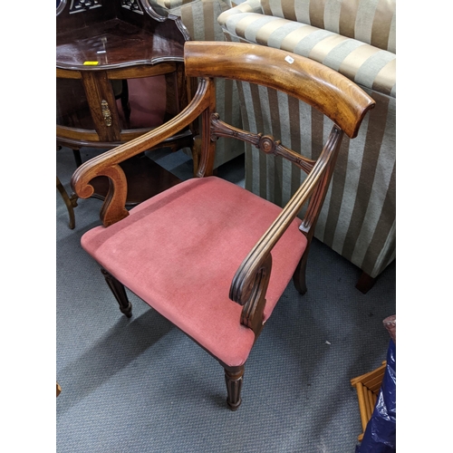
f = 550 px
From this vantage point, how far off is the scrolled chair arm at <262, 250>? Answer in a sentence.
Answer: Along the camera's viewing axis, the scrolled chair arm at <262, 250> is 110.6 cm out.
